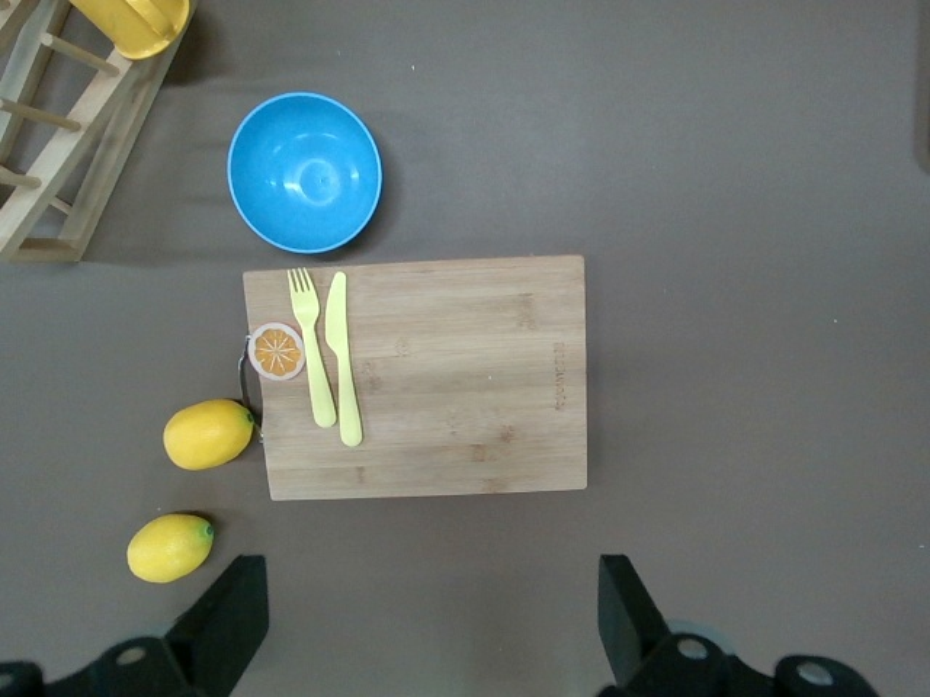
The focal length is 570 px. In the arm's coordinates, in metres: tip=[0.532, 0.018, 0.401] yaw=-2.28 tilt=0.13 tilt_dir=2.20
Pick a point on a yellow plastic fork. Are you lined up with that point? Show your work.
Yellow plastic fork: pixel (305, 301)
Going straight down, the gripper lands at: (471, 331)
Gap right in the picture: about -0.158 m
Gap up in the picture: about 0.034 m
Picture right, in the arm's axes = (cos(yaw), sin(yaw)) = (cos(-2.28), sin(-2.28)) = (-0.651, -0.759)
Picture up, in the arm's axes = (-sin(yaw), cos(yaw)) = (0.759, -0.651)
Move = gap right * picture right + gap up * picture up = -0.158 * (-0.651, -0.759) + 0.034 * (0.759, -0.651) = (0.129, 0.098) m
Goal = tip + move = (0.532, 0.018) + (0.129, 0.098) = (0.661, 0.116) m
Length of the move = sqrt(0.129^2 + 0.098^2) = 0.162 m
Lined up (within 0.02 m)? 0.162 >= 0.02, so no
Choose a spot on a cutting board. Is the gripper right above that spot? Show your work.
Cutting board: pixel (470, 347)
Going straight down, the gripper lands at: (471, 331)
Gap right in the picture: about -0.001 m
Gap up in the picture: about -0.016 m
Picture right, in the arm's axes = (cos(yaw), sin(yaw)) = (cos(-2.28), sin(-2.28)) = (-0.651, -0.759)
Picture up, in the arm's axes = (-sin(yaw), cos(yaw)) = (0.759, -0.651)
Move = gap right * picture right + gap up * picture up = -0.001 * (-0.651, -0.759) + (-0.016) * (0.759, -0.651) = (-0.011, 0.011) m
Goal = tip + move = (0.532, 0.018) + (-0.011, 0.011) = (0.521, 0.029) m
Length of the move = sqrt((-0.011)^2 + 0.011^2) = 0.016 m
Lined up (within 0.02 m)? 0.016 < 0.02, so yes
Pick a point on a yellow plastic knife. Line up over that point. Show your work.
Yellow plastic knife: pixel (337, 320)
Going straight down, the gripper lands at: (471, 331)
Gap right in the picture: about -0.129 m
Gap up in the picture: about 0.015 m
Picture right, in the arm's axes = (cos(yaw), sin(yaw)) = (cos(-2.28), sin(-2.28)) = (-0.651, -0.759)
Picture up, in the arm's axes = (-sin(yaw), cos(yaw)) = (0.759, -0.651)
Move = gap right * picture right + gap up * picture up = -0.129 * (-0.651, -0.759) + 0.015 * (0.759, -0.651) = (0.095, 0.088) m
Goal = tip + move = (0.532, 0.018) + (0.095, 0.088) = (0.627, 0.106) m
Length of the move = sqrt(0.095^2 + 0.088^2) = 0.129 m
Lined up before the move (within 0.02 m)? 0.129 >= 0.02, so no
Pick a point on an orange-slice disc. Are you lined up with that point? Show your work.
Orange-slice disc: pixel (276, 347)
Going straight down, the gripper lands at: (471, 331)
Gap right in the picture: about -0.192 m
Gap up in the picture: about -0.012 m
Picture right, in the arm's axes = (cos(yaw), sin(yaw)) = (cos(-2.28), sin(-2.28)) = (-0.651, -0.759)
Picture up, in the arm's axes = (-sin(yaw), cos(yaw)) = (0.759, -0.651)
Move = gap right * picture right + gap up * picture up = -0.192 * (-0.651, -0.759) + (-0.012) * (0.759, -0.651) = (0.116, 0.154) m
Goal = tip + move = (0.532, 0.018) + (0.116, 0.154) = (0.648, 0.172) m
Length of the move = sqrt(0.116^2 + 0.154^2) = 0.193 m
Lined up (within 0.02 m)? 0.193 >= 0.02, so no
